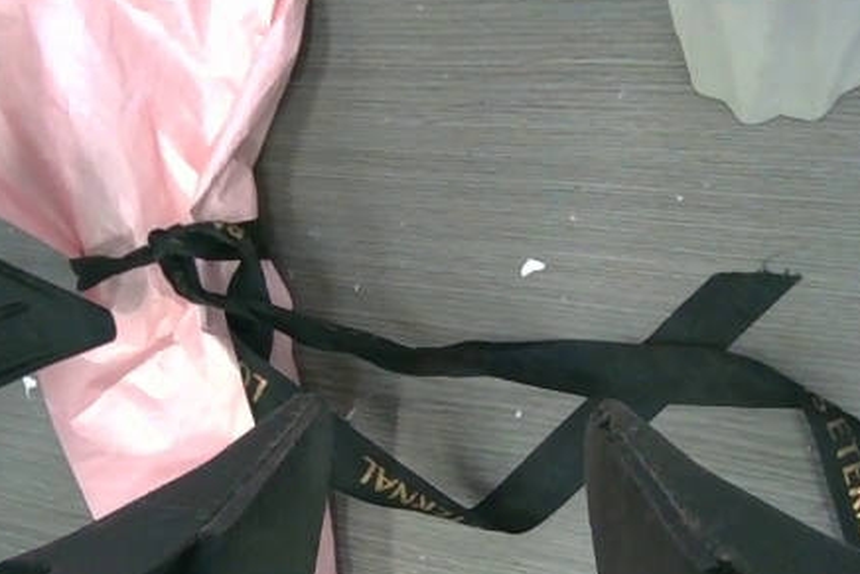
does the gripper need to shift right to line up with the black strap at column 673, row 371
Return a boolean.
true
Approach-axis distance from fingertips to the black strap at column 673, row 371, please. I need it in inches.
4.8
